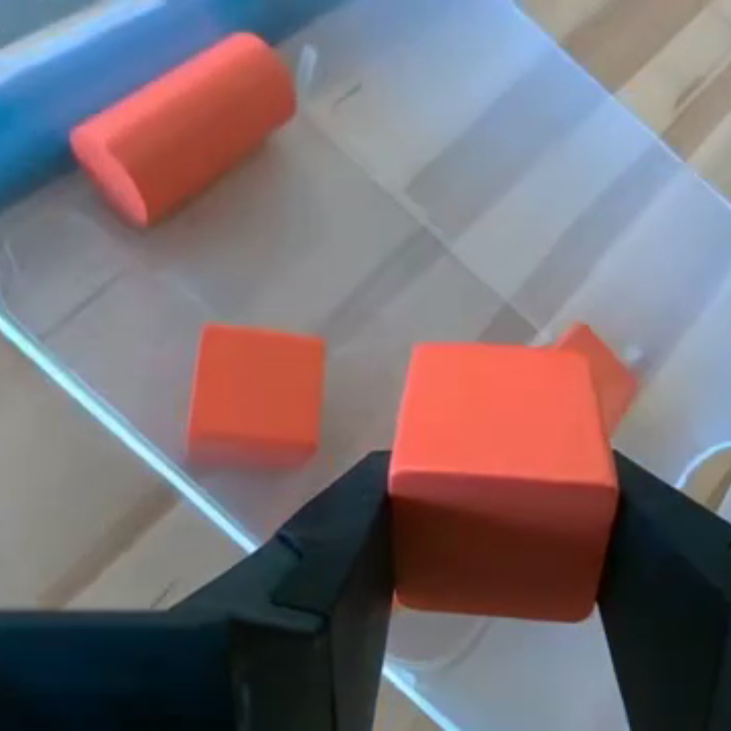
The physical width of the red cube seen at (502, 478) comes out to 0.030 metres.
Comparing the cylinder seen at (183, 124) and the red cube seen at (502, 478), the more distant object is the cylinder.
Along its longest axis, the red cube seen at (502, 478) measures 0.042 metres.
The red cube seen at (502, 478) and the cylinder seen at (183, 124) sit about 0.149 metres from each other.
